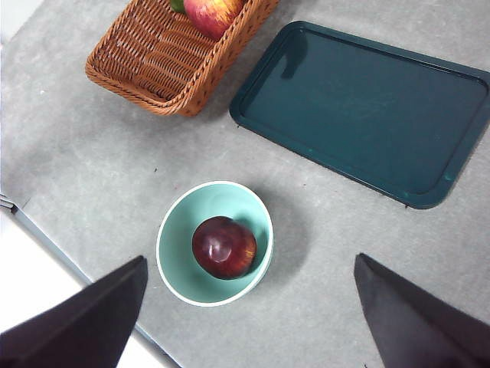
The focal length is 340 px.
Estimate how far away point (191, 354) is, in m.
0.35
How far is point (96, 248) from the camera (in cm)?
43.4
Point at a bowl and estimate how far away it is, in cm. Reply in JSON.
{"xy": [176, 277], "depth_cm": 35.2}
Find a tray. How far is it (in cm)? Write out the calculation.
Location: (367, 115)
Edges: (265, 52), (473, 151)
Size in pixels = √((473 − 265)² + (151 − 52)²) = 230 px
Physical size ≈ 27.2 cm
Depth = focal length × physical size ÷ size in pixels = 340 × 27.2 ÷ 230 = 40.2 cm
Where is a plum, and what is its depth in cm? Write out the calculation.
Location: (223, 246)
Edges: (193, 233), (252, 262)
Size in pixels = √((252 − 193)² + (262 − 233)²) = 66 px
Physical size ≈ 6.4 cm
Depth = focal length × physical size ÷ size in pixels = 340 × 6.4 ÷ 66 = 33.0 cm
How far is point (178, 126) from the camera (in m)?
0.47
